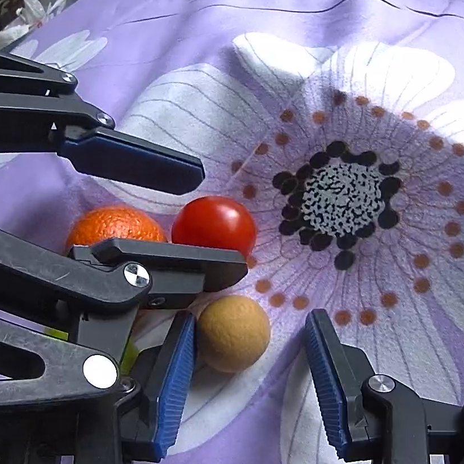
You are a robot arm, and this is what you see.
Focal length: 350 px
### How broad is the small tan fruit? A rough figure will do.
Probably around 24 millimetres.

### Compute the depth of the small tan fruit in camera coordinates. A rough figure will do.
About 110 millimetres from the camera.

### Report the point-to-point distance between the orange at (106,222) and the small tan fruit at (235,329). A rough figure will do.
I'd say 58 millimetres.

